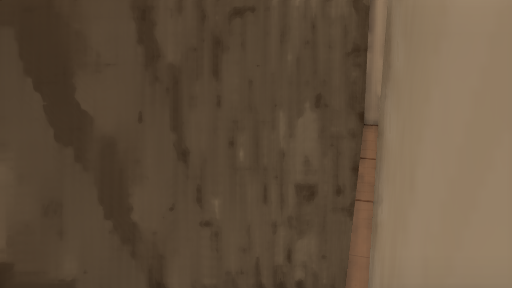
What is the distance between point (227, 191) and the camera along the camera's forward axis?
22.1 centimetres

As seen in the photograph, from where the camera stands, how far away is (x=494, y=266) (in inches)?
2.24

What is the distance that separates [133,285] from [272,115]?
0.194 meters

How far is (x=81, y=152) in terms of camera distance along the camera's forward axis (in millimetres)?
108

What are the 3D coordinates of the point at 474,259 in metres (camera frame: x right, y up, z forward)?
(0.040, -0.021, 0.068)

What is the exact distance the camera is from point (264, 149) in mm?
290

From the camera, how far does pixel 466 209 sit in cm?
7.6

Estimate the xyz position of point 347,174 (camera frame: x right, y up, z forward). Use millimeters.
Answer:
(320, -107, 1297)

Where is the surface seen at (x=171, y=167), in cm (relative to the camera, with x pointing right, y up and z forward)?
(-3.6, -1.0, 15.8)

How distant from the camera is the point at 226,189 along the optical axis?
0.219 metres

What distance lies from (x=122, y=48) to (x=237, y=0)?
11.2 cm

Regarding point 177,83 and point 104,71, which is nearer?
point 104,71

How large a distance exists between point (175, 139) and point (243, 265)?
0.136 m

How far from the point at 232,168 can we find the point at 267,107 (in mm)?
80

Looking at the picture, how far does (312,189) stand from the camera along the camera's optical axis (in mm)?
543

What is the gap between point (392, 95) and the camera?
49.4 cm

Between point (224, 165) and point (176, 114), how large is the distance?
6.3 cm

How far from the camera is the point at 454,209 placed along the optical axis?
8.6cm

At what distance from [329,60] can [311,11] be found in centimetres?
19.6

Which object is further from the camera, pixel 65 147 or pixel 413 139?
pixel 413 139

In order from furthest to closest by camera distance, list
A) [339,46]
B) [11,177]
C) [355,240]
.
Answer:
1. [355,240]
2. [339,46]
3. [11,177]

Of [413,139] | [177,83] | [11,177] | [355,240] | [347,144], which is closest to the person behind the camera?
[11,177]

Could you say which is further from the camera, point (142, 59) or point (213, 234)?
point (213, 234)
